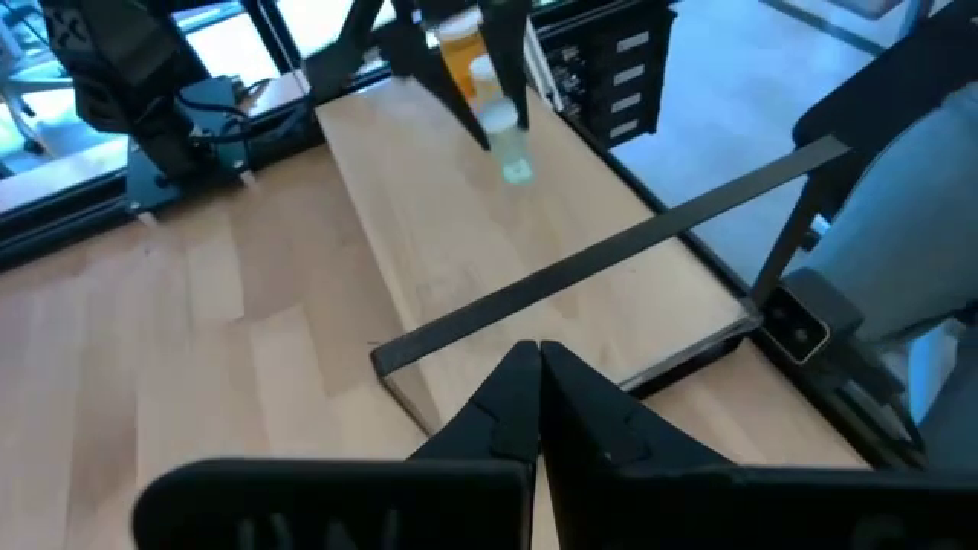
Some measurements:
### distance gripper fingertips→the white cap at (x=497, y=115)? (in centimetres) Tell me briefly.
24.0 cm.

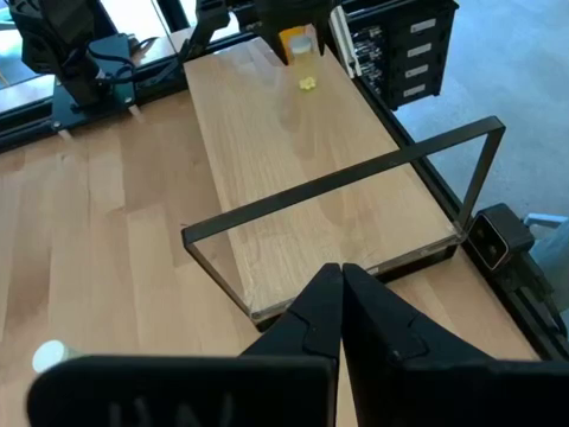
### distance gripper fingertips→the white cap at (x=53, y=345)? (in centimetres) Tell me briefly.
31.4 cm.

